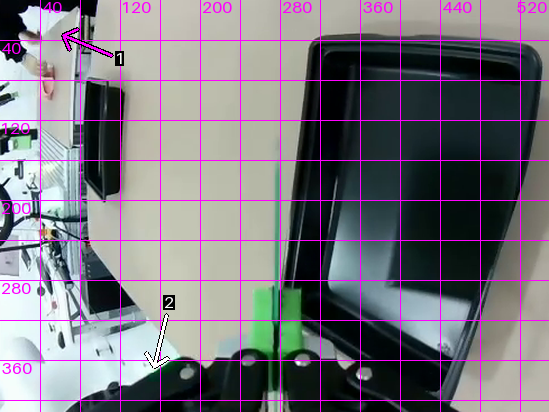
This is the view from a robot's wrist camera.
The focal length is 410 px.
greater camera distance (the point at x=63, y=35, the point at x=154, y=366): the point at x=63, y=35
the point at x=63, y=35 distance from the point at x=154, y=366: 1562 millimetres
